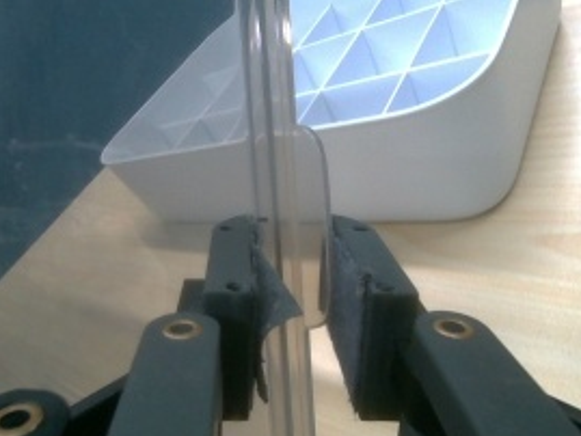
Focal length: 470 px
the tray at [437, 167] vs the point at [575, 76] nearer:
tray at [437, 167]
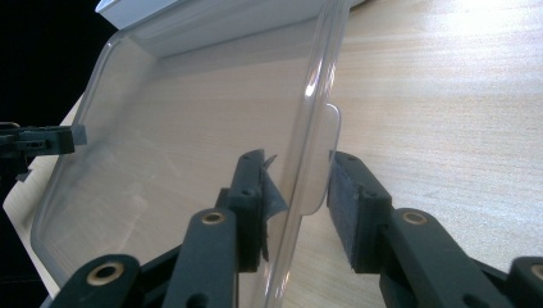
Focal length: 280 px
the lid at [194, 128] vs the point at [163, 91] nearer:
lid at [194, 128]
